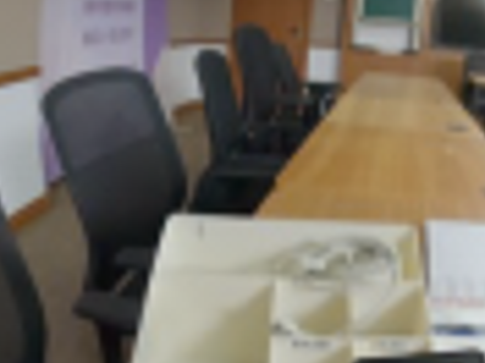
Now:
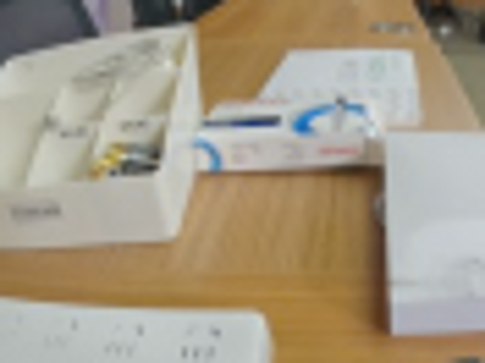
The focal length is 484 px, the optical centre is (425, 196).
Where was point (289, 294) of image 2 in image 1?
out of view
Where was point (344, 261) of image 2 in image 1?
out of view
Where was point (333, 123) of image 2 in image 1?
out of view
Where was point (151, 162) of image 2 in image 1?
out of view
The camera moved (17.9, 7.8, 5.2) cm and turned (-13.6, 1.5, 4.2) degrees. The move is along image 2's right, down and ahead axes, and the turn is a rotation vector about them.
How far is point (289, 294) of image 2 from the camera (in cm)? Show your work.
In image 1: out of view, so can't triangulate
Depth by eye ≈ 27.1 cm
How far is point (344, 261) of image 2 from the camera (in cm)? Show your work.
In image 1: out of view, so can't triangulate
Depth by eye ≈ 29.9 cm
